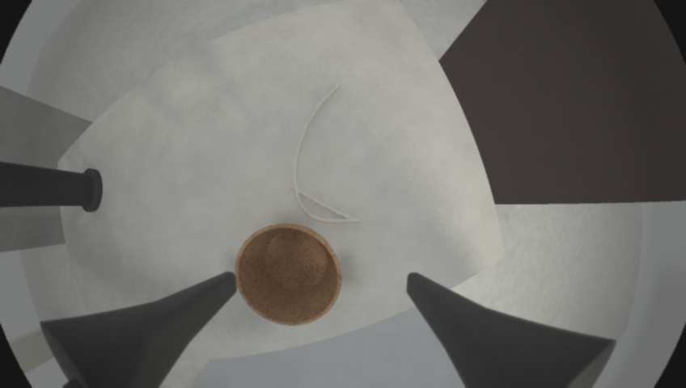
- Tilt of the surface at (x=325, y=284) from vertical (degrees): 10
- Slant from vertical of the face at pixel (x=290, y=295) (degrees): 11
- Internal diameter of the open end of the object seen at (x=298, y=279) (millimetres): 107
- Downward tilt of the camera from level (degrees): 85
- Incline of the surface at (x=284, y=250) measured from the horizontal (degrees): 0
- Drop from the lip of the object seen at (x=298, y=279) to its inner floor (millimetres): 75
